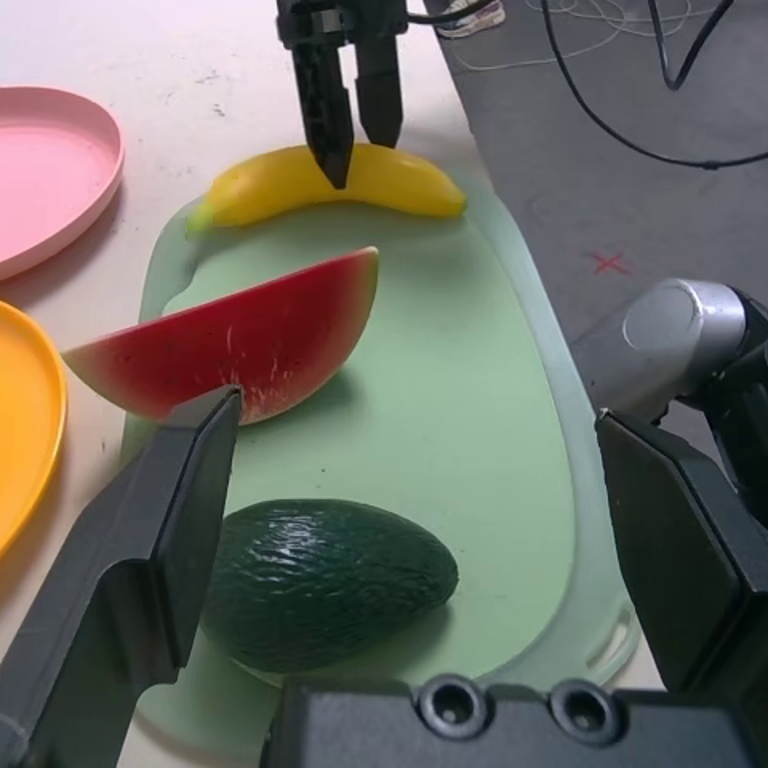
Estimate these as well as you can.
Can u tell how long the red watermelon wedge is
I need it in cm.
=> approx. 10.6 cm
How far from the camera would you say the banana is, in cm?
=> approx. 36.4 cm
